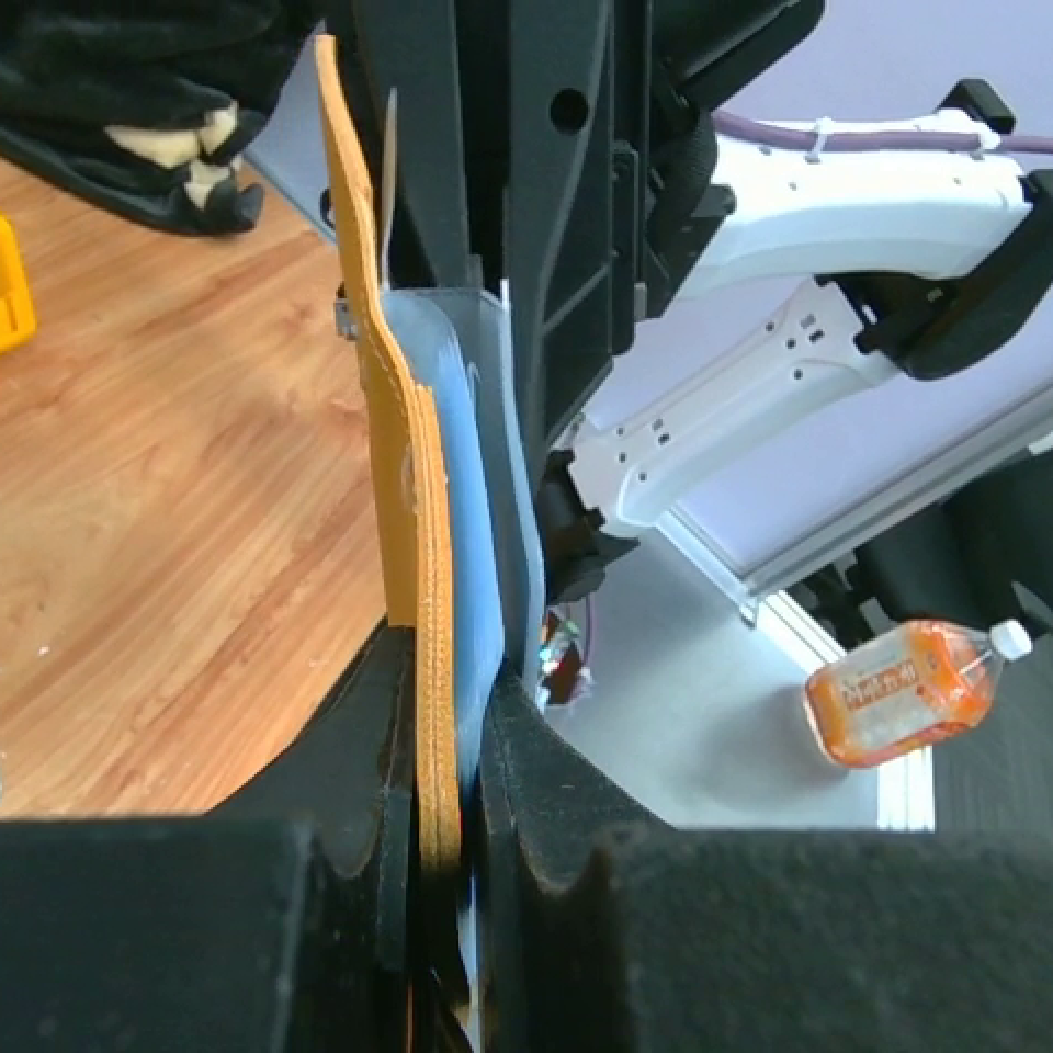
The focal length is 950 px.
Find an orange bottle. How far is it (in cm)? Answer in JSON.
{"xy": [902, 692], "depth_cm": 84.2}
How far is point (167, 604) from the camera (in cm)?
55.9
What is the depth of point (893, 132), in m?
0.409
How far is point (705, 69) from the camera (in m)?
0.288
